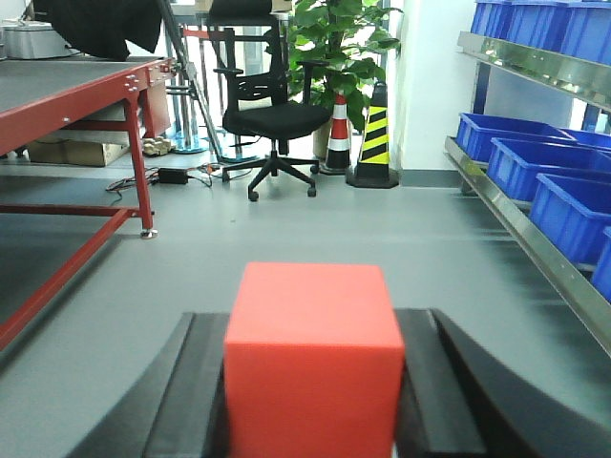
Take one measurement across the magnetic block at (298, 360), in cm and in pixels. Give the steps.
Real size ≈ 3.5 cm
Edges: (224, 360), (404, 360)
Size in pixels = 404 - 224 = 180 px
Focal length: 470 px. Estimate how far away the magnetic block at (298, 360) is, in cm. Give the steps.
Distance from the camera = focal length * real size / size in pixels = 470 * 3.5 / 180 = 9.1 cm
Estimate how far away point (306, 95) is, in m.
2.940
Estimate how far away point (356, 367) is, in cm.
8.4
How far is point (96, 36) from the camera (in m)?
2.258
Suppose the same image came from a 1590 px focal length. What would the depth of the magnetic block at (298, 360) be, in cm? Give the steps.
Distance from the camera = focal length * real size / size in pixels = 1590 * 3.5 / 180 = 30.9 cm
